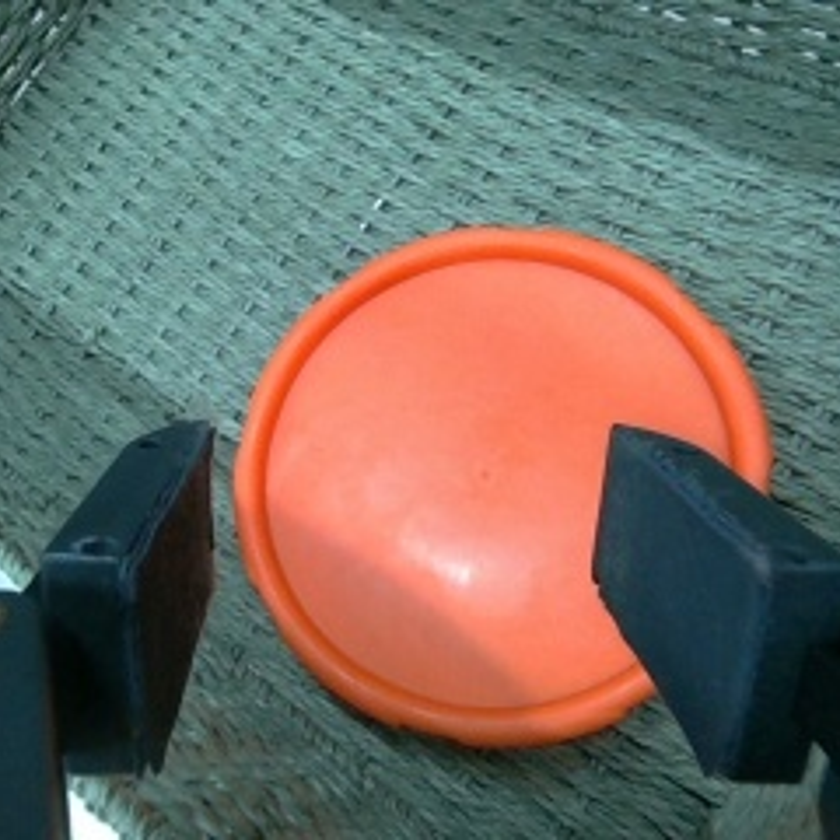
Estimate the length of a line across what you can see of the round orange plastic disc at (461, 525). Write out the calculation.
Actual span ≈ 14.8 cm
Opposite edges: (360, 709), (613, 249)
Span in the image = √((613 - 360)² + (709 - 249)²) = 525 px
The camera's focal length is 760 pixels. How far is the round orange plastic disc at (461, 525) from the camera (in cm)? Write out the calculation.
Distance from the camera = focal length × actual span / span in the image = 760 × 14.8 / 525 = 21.4 cm
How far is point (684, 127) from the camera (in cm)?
24.5
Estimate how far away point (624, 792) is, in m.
0.200
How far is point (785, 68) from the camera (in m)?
0.234
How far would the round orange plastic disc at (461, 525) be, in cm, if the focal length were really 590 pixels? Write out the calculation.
Distance from the camera = focal length × actual span / span in the image = 590 × 14.8 / 525 = 16.6 cm
